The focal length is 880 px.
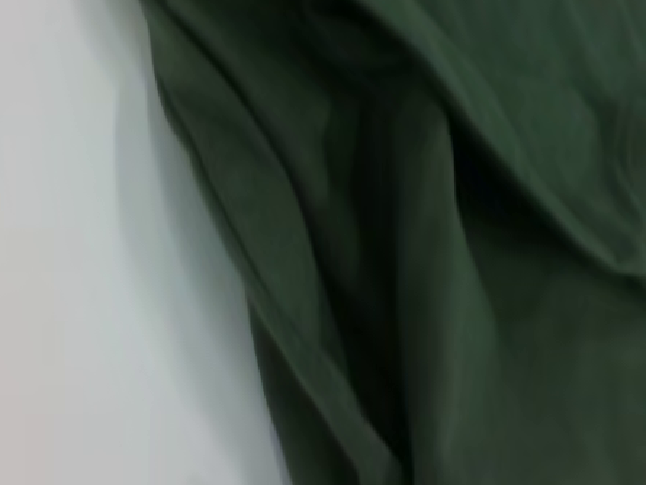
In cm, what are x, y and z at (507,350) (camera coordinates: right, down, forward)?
(4.8, 2.8, 23.0)

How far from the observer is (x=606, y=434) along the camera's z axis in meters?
0.24

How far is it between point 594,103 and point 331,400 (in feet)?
0.57

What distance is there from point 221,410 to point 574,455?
0.09 m

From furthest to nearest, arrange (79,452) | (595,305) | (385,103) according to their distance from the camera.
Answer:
(595,305)
(385,103)
(79,452)

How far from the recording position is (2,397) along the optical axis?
0.18 metres

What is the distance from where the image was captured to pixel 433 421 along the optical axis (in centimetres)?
20.2

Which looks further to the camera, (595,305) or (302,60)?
(595,305)

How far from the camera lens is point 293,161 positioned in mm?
208

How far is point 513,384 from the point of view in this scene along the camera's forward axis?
0.23 m

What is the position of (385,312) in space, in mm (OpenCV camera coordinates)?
(15, 17, 210)

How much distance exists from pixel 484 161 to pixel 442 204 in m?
0.03

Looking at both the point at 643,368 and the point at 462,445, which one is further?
the point at 643,368

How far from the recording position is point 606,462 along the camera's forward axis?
0.23 meters

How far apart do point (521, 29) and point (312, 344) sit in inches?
6.46

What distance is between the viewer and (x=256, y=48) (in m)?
0.21

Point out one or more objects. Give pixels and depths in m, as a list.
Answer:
- shirt (550, 74): 0.305 m

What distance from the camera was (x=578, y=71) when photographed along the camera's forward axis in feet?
1.03
